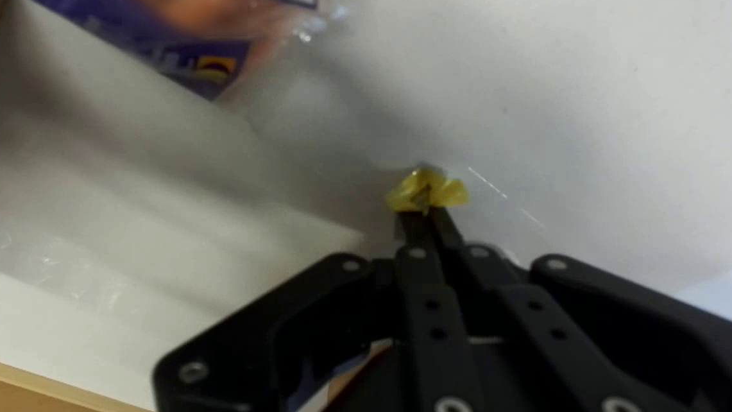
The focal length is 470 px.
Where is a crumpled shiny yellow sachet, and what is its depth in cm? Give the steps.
Location: (416, 188)
Edges: (386, 200), (459, 180)
Size in the image = sqrt((459 - 386)^2 + (200 - 180)^2) = 76 px
Physical size: about 2.6 cm
Distance = focal length * physical size / size in the image = 470 * 2.6 / 76 = 16.1 cm
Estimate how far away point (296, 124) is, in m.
0.149
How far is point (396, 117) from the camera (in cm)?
14.7
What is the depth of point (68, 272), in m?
0.200
